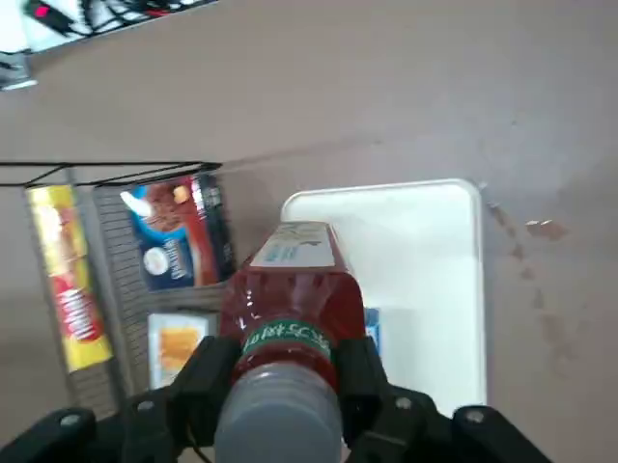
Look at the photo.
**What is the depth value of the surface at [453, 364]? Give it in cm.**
about 52.1 cm

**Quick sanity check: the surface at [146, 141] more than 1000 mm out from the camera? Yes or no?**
no

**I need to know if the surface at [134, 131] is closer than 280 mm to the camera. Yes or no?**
no

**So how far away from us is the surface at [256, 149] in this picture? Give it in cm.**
about 54.8 cm

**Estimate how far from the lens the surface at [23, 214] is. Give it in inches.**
about 26.2 in

